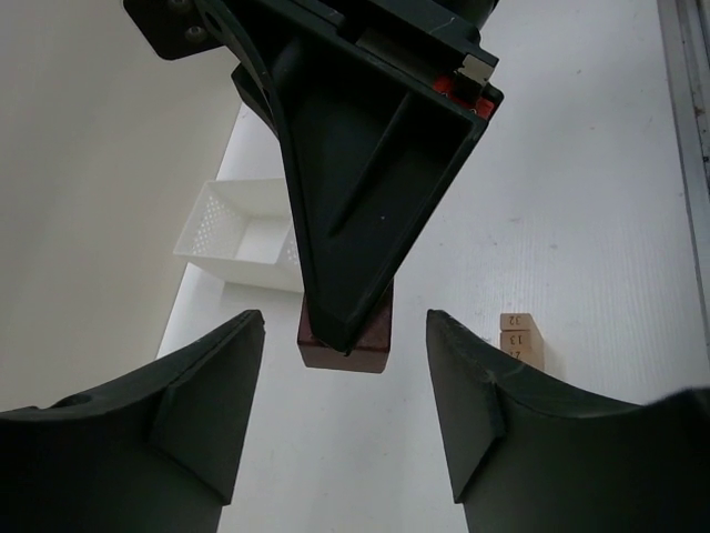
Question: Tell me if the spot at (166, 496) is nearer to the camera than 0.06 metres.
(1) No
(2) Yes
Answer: 1

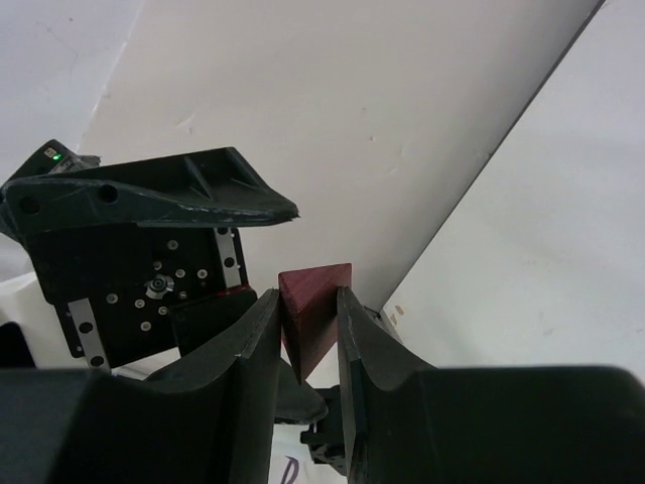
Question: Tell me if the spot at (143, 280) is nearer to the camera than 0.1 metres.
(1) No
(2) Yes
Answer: 1

